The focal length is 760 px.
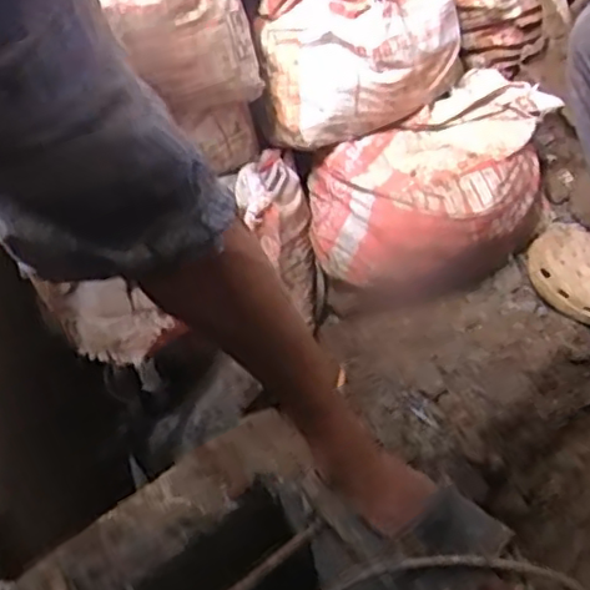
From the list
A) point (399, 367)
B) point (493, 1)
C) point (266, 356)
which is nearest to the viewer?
point (266, 356)

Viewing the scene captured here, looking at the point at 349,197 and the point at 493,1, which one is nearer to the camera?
the point at 349,197

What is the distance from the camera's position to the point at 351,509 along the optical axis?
697mm

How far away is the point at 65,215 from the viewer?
19.90 inches

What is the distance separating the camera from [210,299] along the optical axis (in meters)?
0.589

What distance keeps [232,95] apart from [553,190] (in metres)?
0.471

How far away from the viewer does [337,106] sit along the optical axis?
37.71 inches

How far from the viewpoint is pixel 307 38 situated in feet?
3.055

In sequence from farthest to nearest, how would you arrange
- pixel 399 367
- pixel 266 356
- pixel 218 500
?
1. pixel 399 367
2. pixel 218 500
3. pixel 266 356

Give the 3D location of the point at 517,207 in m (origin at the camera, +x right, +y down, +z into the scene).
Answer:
(0.284, -0.111, 0.949)

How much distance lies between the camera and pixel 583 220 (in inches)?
39.67

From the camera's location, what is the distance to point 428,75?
3.278 ft

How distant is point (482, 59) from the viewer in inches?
44.85

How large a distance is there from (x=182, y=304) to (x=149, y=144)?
0.145 meters

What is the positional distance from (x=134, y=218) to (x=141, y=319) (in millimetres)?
376

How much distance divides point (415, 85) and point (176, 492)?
58.2 centimetres

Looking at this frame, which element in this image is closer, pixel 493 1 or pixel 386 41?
pixel 386 41

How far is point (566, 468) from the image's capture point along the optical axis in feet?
3.217

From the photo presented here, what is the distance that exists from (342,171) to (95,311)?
35.1cm

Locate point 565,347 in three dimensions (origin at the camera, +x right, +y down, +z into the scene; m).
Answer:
(0.327, 0.064, 0.906)

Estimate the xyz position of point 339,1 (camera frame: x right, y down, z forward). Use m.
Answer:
(0.054, -0.361, 0.907)

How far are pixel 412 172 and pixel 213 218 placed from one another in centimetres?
46.6

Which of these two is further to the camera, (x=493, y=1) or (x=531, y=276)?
(x=493, y=1)
